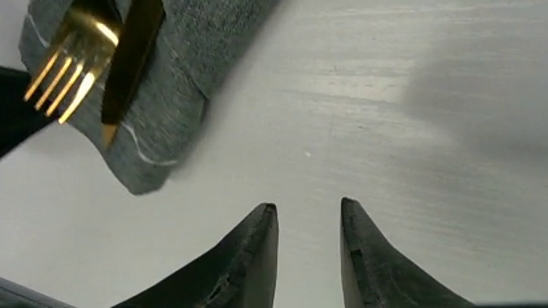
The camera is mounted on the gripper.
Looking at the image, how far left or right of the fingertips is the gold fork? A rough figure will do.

left 92 millimeters

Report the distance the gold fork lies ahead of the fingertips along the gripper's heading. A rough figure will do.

about 90 millimeters

